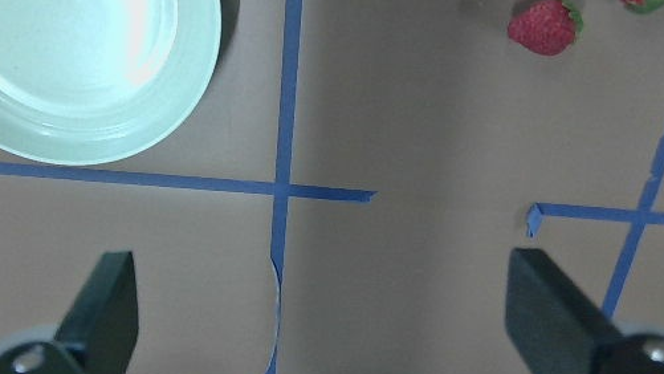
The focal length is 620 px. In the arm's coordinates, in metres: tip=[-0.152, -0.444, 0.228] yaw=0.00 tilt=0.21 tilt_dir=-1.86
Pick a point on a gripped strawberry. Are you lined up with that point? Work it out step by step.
Gripped strawberry: at (549, 27)
Spot straight below the gripper: (325, 28)
Error right in the picture ≈ 0.119 m
Error up in the picture ≈ 0.008 m
Picture right, in the arm's axes = (cos(yaw), sin(yaw)) = (cos(0.00), sin(0.00)) = (1.000, 0.000)
Picture up, in the arm's axes = (-sin(yaw), cos(yaw)) = (0.000, 1.000)
Move = error right × picture right + error up × picture up = 0.119 × (1.000, 0.000) + 0.008 × (0.000, 1.000) = (0.119, 0.008) m
Goal = tip + move = (-0.152, -0.444) + (0.119, 0.008) = (-0.033, -0.436) m
Distance to move = √(0.119² + 0.008²) = 0.119 m
Lined up (within 0.02 m)? 0.119 ≥ 0.02, so no
